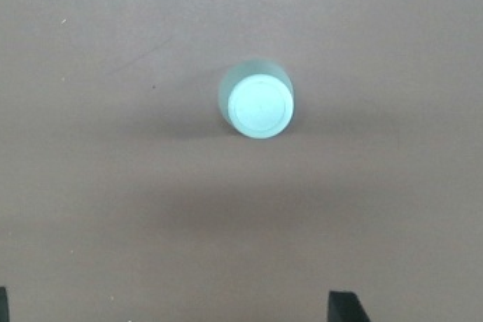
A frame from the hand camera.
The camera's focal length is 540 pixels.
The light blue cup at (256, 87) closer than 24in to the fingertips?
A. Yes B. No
A.
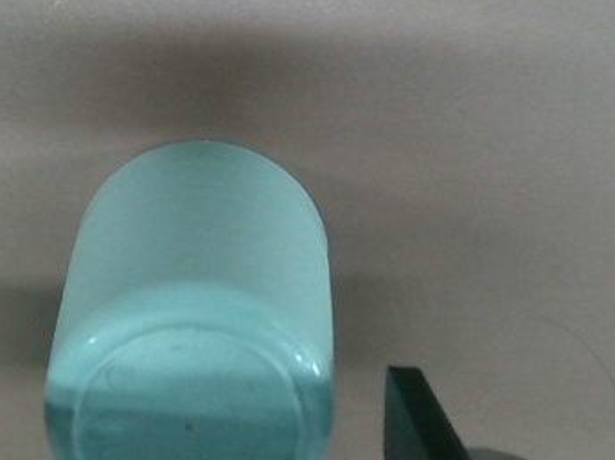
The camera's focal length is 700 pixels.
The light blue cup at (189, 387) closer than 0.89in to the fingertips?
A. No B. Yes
A.
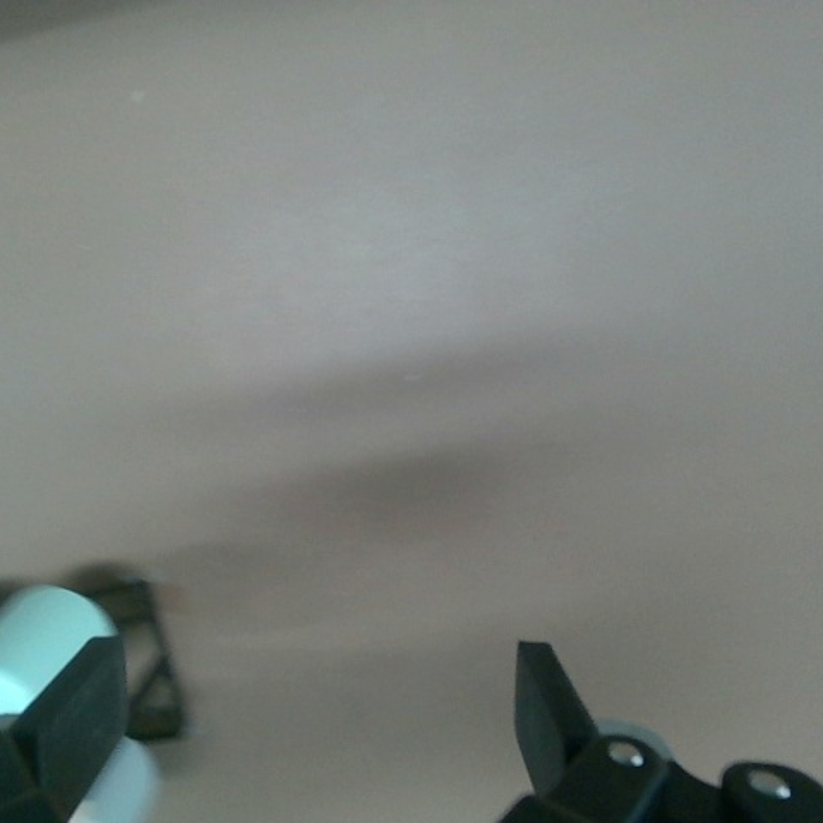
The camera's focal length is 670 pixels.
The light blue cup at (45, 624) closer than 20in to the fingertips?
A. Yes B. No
A.
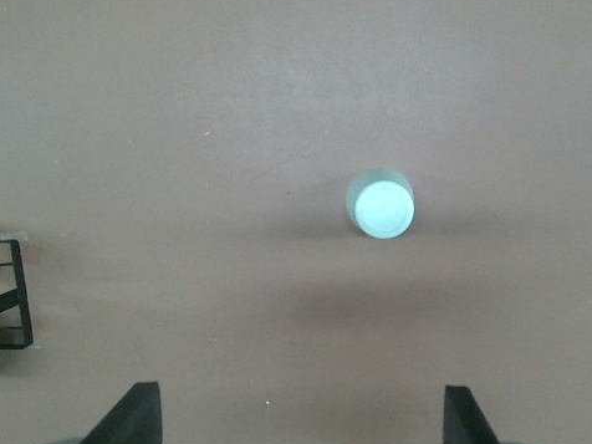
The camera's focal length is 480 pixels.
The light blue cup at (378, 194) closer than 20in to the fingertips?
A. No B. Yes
B.
